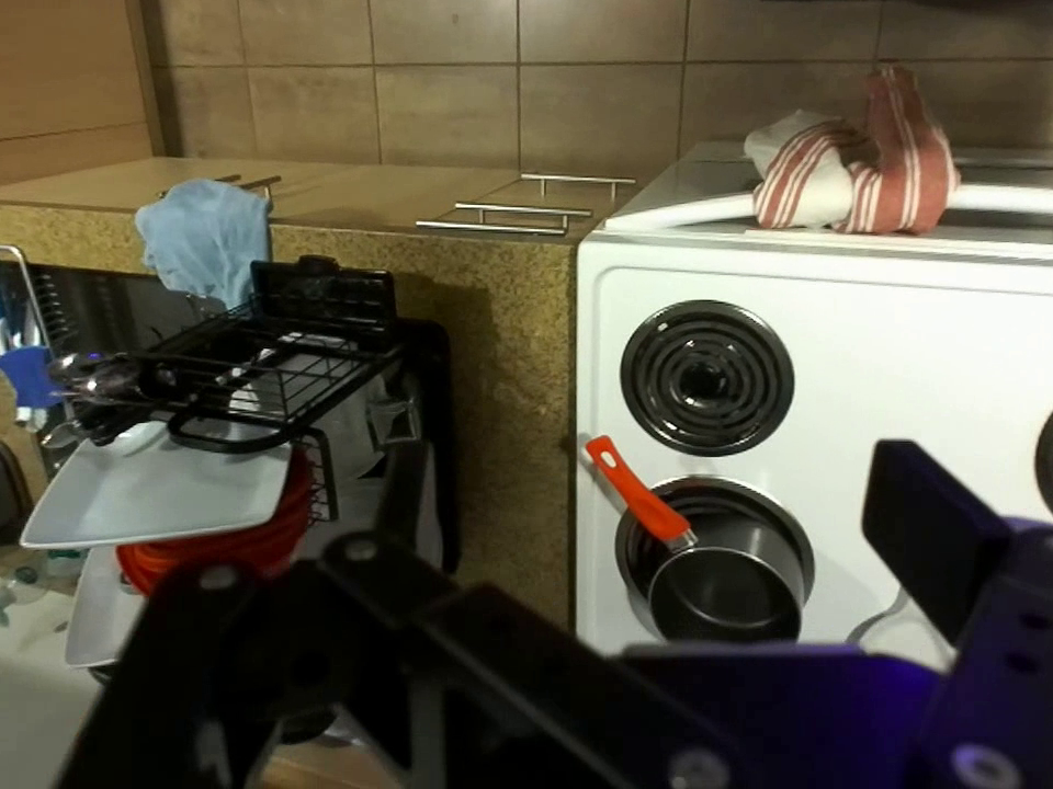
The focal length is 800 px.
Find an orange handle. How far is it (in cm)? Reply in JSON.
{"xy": [637, 493], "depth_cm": 86.1}
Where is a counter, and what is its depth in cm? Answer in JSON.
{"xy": [510, 438], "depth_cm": 105.2}
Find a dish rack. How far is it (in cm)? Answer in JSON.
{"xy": [337, 395], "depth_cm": 81.3}
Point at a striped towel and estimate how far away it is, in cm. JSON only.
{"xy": [902, 164], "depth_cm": 80.4}
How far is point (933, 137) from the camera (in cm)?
84.0
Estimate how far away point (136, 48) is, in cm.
187.5
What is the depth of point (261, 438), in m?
0.73
